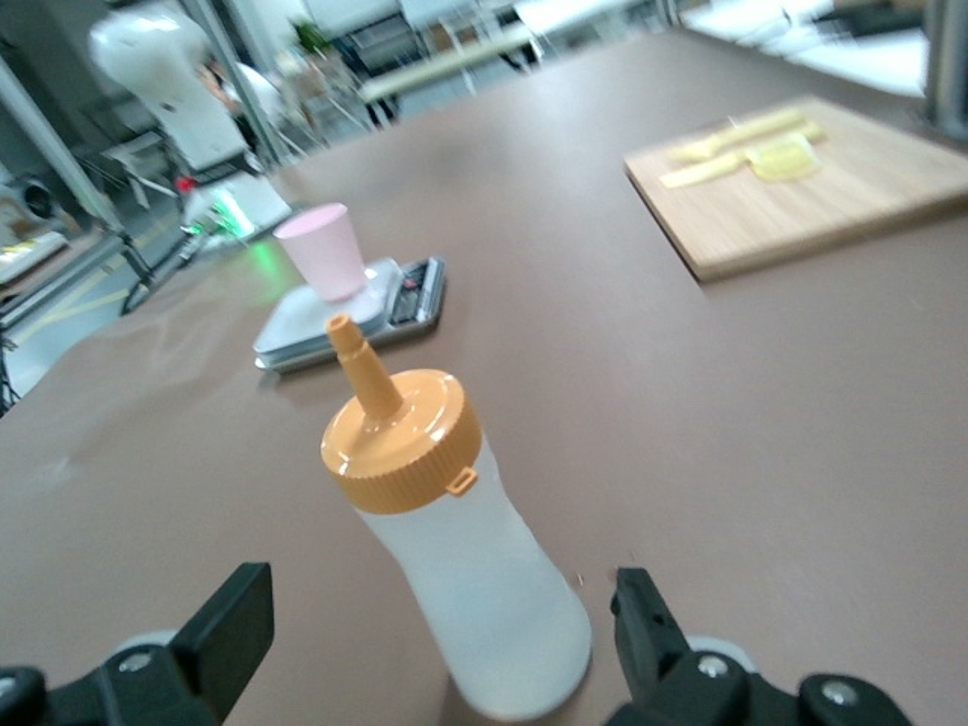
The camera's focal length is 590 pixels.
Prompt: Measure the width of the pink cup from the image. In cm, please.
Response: ~6.7 centimetres.

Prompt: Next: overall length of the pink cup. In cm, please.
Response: ~9.8 centimetres.

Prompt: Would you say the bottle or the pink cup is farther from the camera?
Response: The pink cup.

